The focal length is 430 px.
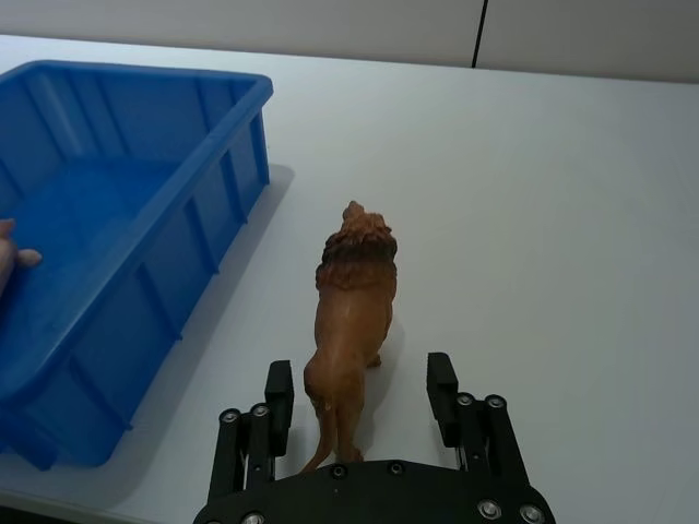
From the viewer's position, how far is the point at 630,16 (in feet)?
1.39

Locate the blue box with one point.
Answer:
[121,218]

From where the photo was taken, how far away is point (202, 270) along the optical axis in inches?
9.15

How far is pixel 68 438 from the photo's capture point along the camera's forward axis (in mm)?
151

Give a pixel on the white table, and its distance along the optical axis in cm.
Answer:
(568, 218), 28.5 cm

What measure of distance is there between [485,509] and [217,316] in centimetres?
16.5

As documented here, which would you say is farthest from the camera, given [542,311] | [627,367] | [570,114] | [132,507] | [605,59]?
[605,59]

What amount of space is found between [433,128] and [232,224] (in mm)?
207

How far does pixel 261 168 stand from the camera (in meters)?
0.30

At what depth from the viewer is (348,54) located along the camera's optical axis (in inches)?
19.91

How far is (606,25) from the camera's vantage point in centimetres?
43.3

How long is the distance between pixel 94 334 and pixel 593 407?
20.6 centimetres

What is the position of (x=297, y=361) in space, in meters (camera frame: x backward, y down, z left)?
(-0.207, 0.048, 0.024)

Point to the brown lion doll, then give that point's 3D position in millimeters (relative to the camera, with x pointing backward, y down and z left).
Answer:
[350, 296], at (-165, 13, -1)

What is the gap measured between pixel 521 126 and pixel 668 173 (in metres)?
0.12

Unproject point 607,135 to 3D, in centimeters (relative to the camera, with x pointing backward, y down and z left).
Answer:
(-36.7, -10.9, -22.3)

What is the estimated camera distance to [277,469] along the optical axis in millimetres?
174

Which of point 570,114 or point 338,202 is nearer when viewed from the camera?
point 338,202

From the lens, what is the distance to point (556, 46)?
1.495ft

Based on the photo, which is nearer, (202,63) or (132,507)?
(132,507)
